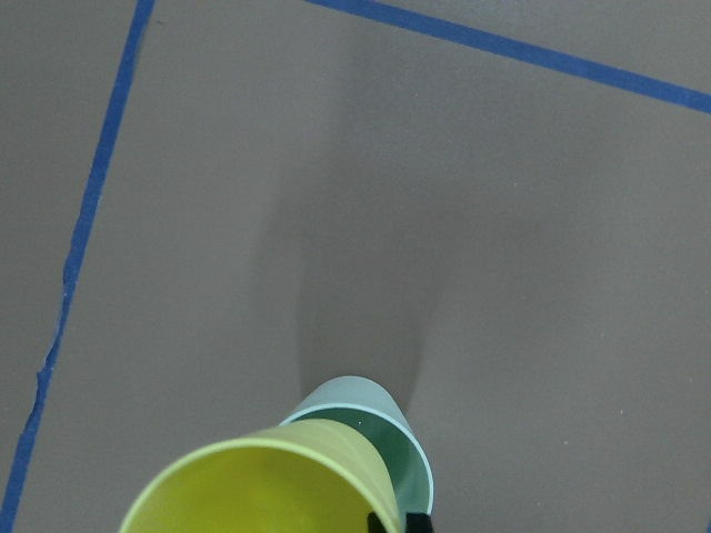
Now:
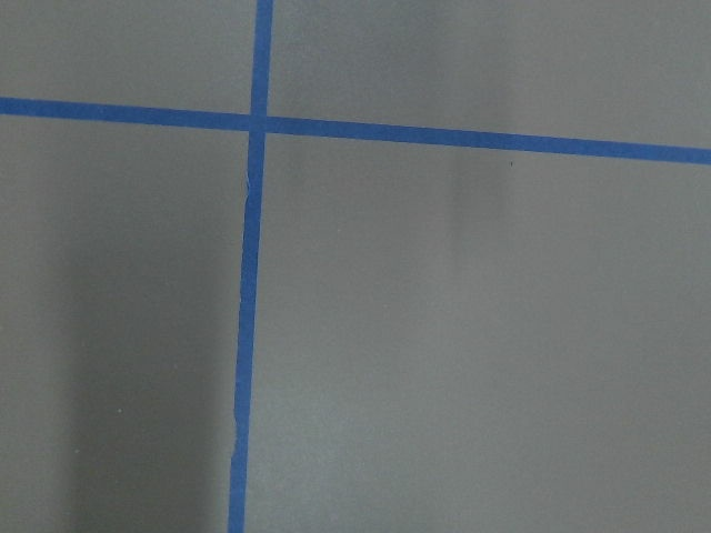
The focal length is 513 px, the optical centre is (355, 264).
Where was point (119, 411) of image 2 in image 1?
[620, 411]
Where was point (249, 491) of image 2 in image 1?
out of view
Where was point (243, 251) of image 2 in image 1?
out of view
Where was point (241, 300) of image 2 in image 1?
out of view
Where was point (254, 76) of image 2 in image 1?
out of view
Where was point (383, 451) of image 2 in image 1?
out of view
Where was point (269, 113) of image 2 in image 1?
out of view
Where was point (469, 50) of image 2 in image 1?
out of view
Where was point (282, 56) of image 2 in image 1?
out of view
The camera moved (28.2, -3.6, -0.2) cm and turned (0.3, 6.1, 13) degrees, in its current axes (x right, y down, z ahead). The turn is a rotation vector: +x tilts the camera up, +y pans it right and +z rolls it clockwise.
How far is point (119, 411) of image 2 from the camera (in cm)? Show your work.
Match in image 1: (620, 411)
Lens distortion: small
Without the rotation = (620, 411) rotated by (-0.3, -6.1, -13) degrees = (580, 352)
Shift in x = 580 - 119 = 461 px
Pixels from centre = 580 - 355 = 225 px
Depth = (focal length * move right - pixels from centre * move ahead) / shift = (513 * 28.2 - 225 * (-0.2)) / 461 = (14466.6 - (-45)) / 461 = 14511.6 / 461 = 31.5 cm
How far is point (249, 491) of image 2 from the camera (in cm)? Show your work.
Match in image 1: out of view, so can't triangulate
Estimated depth ~ 32.3 cm
